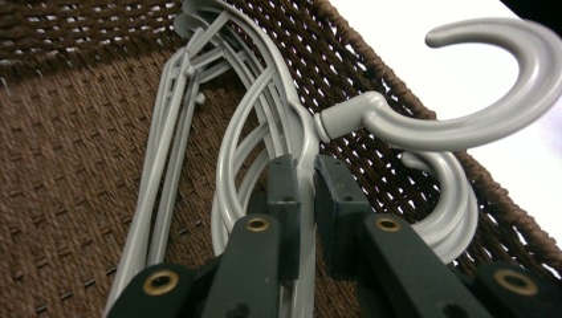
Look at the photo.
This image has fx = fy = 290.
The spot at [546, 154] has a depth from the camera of 37.2cm.
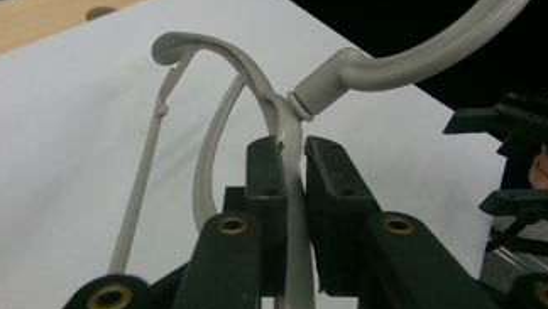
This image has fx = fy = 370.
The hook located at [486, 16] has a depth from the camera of 9.4cm.
